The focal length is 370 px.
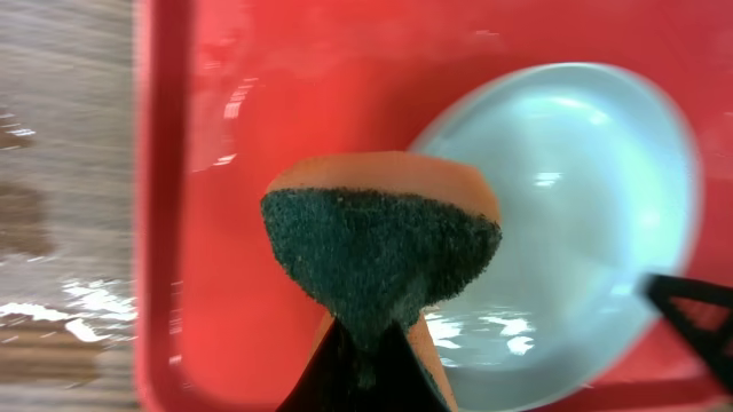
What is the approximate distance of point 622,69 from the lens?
0.605 feet

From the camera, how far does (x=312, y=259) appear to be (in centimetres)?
7.5

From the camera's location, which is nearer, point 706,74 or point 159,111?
point 159,111

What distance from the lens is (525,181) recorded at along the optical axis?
0.19 metres

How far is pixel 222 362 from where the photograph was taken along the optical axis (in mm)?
180

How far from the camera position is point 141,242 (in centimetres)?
14.3

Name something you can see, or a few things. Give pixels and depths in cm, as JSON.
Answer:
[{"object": "orange sponge", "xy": [378, 234], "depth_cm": 7.3}]

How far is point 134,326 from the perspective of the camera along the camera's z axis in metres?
0.17

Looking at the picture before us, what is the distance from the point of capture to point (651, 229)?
20.3 centimetres

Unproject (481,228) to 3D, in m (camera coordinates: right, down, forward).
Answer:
(0.024, 0.004, 0.076)

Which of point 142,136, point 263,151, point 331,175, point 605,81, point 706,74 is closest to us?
point 331,175

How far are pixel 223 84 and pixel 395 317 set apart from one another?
11.6 cm

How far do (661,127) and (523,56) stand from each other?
85 millimetres

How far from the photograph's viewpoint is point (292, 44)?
146 millimetres

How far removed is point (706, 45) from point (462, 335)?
19.8 cm

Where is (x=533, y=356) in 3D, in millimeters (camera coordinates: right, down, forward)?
(97, 87, 215)

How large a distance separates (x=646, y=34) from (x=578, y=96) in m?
0.05

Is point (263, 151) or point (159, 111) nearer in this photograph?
point (159, 111)
